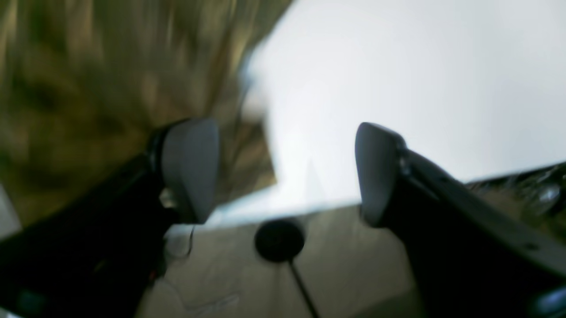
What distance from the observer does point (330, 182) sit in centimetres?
21.8

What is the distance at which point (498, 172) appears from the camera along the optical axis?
264mm

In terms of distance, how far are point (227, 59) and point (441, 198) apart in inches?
6.59

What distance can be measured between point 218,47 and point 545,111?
0.35 meters

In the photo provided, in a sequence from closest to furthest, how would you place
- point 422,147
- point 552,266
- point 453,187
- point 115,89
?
point 552,266 → point 453,187 → point 115,89 → point 422,147

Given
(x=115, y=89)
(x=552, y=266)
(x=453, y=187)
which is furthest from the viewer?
(x=115, y=89)

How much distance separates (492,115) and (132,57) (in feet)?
1.09

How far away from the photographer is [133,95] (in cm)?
16.9

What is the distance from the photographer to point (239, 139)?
0.19 meters

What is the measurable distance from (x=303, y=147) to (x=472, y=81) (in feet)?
0.61

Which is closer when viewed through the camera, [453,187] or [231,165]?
[453,187]

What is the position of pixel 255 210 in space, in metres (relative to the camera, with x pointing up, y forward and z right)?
(-0.043, 0.204, -0.024)

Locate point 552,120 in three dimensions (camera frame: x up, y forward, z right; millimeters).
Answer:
(45, 272, 308)

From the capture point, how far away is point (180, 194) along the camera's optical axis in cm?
7.7

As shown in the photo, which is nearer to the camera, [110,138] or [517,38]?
[110,138]

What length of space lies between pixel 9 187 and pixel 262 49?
201 millimetres

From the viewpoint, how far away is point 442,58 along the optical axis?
225mm

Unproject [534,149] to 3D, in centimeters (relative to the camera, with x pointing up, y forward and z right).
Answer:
(1.1, 27.2, 28.6)

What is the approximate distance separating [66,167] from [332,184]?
20.3 centimetres

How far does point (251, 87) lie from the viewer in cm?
18.8

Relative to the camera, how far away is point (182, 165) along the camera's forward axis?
0.243ft

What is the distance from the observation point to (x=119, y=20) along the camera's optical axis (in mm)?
160
